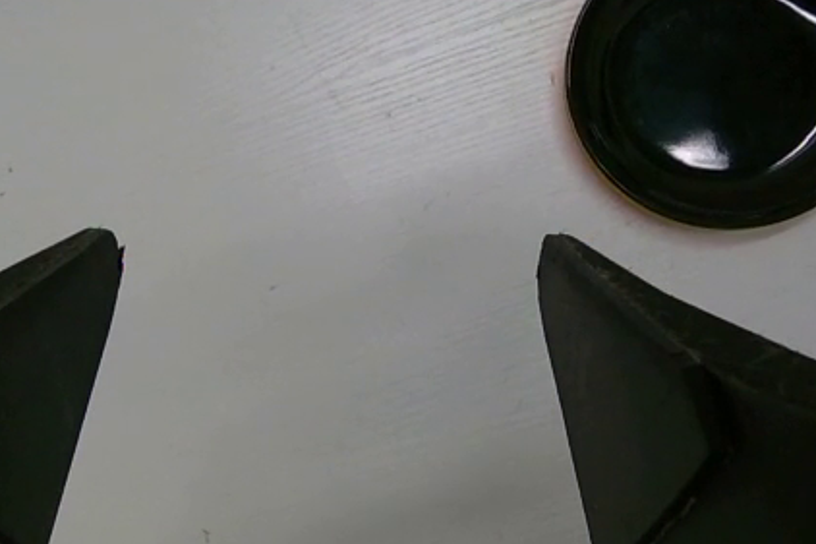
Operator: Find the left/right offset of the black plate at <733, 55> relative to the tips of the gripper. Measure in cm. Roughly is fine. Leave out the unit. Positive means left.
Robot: -20
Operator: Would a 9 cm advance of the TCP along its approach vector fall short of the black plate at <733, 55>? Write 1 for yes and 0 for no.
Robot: 1
